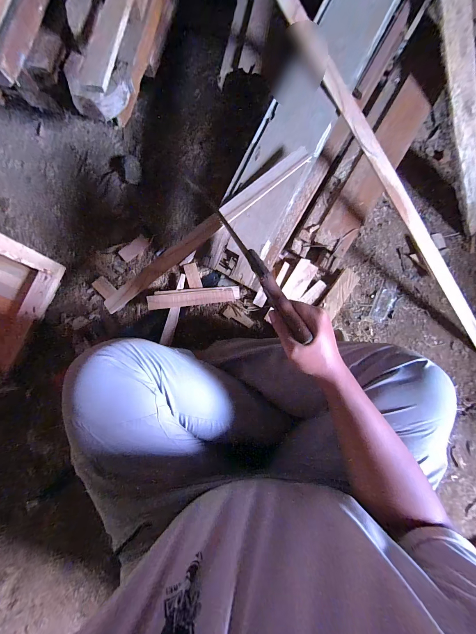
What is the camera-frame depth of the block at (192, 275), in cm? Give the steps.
Opposite edges: (189, 263), (196, 288)
Physical size across the line of sight ≈ 7.0 cm
Size in the image = √((196 − 189)² + (288 − 263)²) = 26 px
Focal length ≈ 260 px
Depth = focal length × physical size / size in the image = 260 × 7.0 / 26 = 70.0 cm
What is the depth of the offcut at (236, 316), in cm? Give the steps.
Opposite edges: (225, 308), (252, 326)
Physical size across the line of sight ≈ 8.6 cm
Size in the image = √((252 − 225)² + (326 − 308)²) = 32 px
Depth = focal length × physical size / size in the image = 260 × 8.6 / 32 = 69.9 cm
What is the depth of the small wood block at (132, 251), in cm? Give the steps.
Opposite edges: (121, 258), (149, 239)
Physical size across the line of sight ≈ 9.0 cm
Size in the image = √((149 − 121)² + (258 − 239)²) = 34 px
Depth = focal length × physical size / size in the image = 260 × 9.0 / 34 = 68.8 cm
